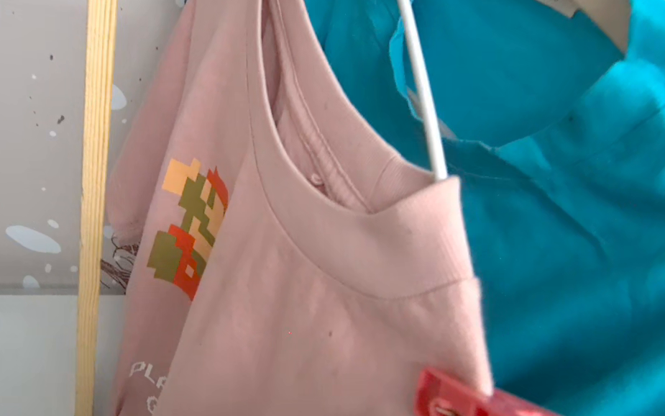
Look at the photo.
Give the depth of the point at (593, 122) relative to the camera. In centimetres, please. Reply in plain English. Along the camera's viewing axis, the point at (593, 122) is 17.0 centimetres out.
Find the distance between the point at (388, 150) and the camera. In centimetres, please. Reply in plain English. The estimated depth of the point at (388, 150) from the camera is 15.7 centimetres.
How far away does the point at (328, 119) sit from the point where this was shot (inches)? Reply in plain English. From the viewpoint of this photo, the point at (328, 119) is 7.2 inches away.
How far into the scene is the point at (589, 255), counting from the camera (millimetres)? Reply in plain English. The distance between the lens and the point at (589, 255) is 174 millimetres.
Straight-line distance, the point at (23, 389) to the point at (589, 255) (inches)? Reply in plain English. The distance separating the point at (23, 389) and the point at (589, 255) is roughly 21.1 inches.
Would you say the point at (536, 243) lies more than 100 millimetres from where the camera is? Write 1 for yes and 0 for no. 1
